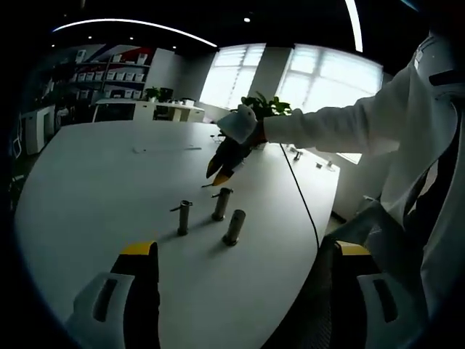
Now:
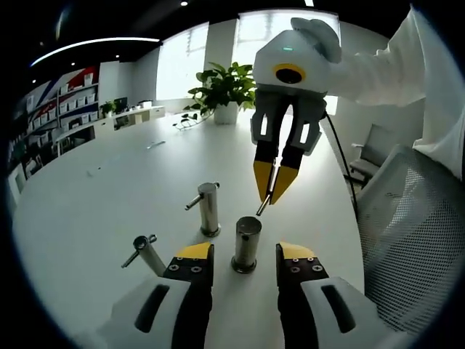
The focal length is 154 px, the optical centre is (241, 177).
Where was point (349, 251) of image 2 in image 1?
[302, 264]
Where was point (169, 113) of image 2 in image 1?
[207, 119]
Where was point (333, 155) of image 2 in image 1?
[332, 199]
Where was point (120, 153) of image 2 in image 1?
[163, 144]
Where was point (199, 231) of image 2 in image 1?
[211, 216]
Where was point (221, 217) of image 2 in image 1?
[227, 213]
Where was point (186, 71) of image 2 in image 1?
[233, 84]
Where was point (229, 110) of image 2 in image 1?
hidden
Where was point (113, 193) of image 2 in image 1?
[156, 174]
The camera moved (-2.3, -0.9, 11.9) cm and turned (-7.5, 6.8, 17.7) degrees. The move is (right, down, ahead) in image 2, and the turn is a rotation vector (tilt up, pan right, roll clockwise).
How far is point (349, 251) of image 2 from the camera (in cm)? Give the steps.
In image 1: (302, 264)
Lens distortion: too large to triangulate
Depth by eye ≈ 15.3 cm
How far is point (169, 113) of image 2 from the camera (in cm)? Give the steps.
In image 1: (207, 119)
Lens distortion: too large to triangulate
Depth by eye ≈ 328.8 cm
